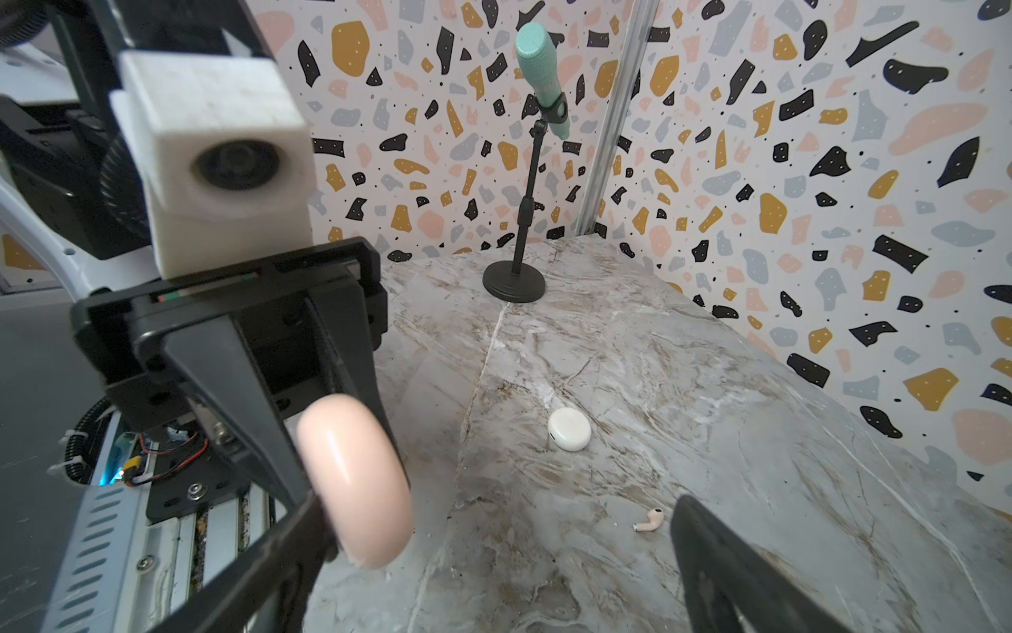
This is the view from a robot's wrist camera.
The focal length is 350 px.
Q1. Please say whether the closed white round case @ 570,429 is too wide for gripper fingers that open to 8 cm.
A1. nope

Q2. Relative to the mint microphone @ 539,77, where is the closed white round case @ 570,429 along the camera's left/right, up/down and forward/back axes? Report lengths in cm.
A2. 3.1 cm to the right, 38.6 cm down, 2.8 cm back

